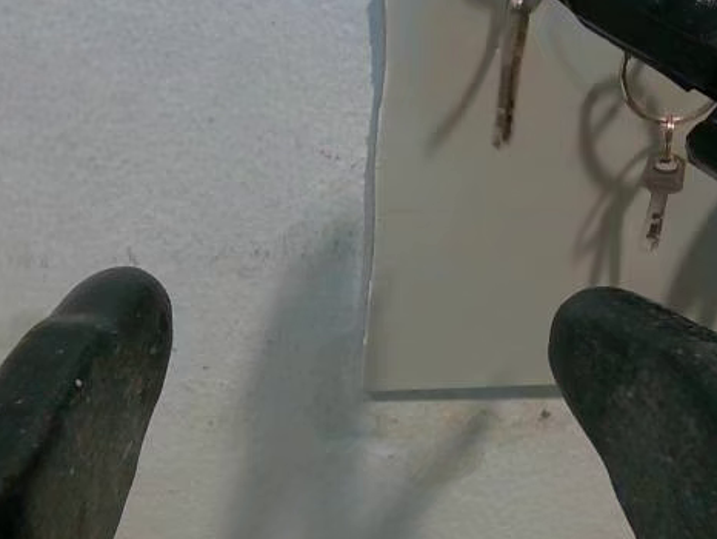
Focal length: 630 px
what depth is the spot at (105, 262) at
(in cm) Approximately 25.4 centimeters.
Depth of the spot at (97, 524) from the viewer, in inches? Somewhere near 2.8 inches.
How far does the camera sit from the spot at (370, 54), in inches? It's roughly 9.3 inches from the lens.
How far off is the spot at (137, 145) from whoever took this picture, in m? 0.237 meters or so.
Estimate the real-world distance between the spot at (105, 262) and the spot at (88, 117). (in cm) approx 6.0 centimeters
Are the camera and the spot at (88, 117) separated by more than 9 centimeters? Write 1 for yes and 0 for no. 1
